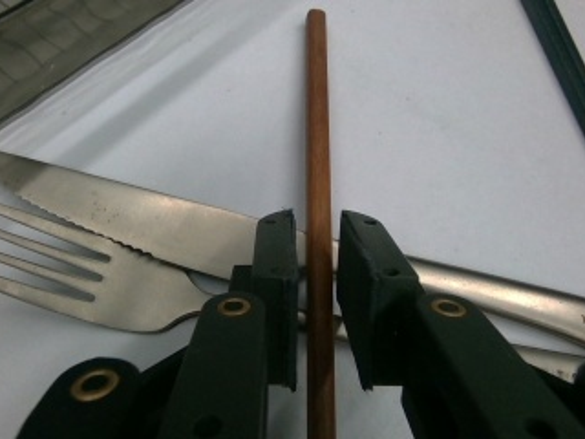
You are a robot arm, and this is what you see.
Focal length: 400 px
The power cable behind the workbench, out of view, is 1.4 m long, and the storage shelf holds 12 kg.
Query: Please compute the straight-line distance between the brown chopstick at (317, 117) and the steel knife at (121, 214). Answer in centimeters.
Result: Approximately 7.3 cm
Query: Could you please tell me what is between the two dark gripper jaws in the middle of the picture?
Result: It is a thin, brown wooden stick that looks like a chopstick.
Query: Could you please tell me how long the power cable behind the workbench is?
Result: The power cable is 1.4 m long.
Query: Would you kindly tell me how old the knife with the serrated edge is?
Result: I can't tell from the photo.
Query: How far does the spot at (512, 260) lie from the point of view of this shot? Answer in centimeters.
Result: Approximately 13.4 cm
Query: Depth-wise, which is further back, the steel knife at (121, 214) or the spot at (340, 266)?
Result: The steel knife at (121, 214)
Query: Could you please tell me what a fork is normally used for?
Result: Picking up and eating food.
